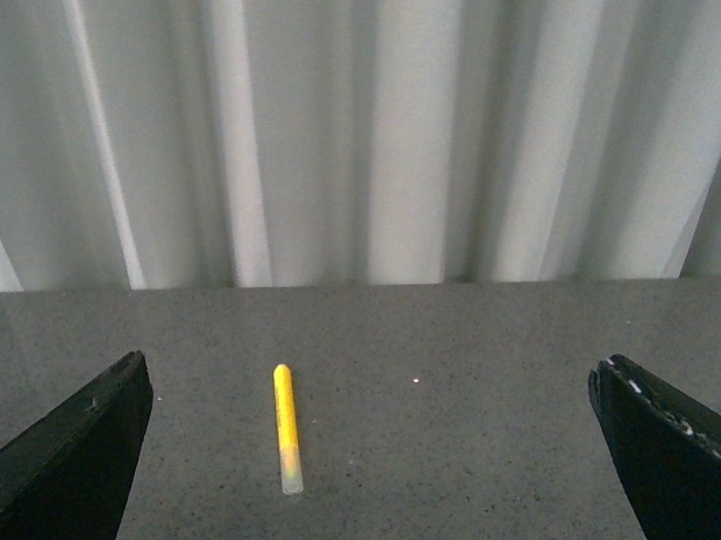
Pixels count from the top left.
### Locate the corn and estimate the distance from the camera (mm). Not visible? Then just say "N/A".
N/A

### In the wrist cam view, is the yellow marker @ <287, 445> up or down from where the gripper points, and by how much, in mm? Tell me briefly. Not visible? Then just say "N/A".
Offset is 287 mm down.

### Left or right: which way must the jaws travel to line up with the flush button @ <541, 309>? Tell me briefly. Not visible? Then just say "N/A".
N/A

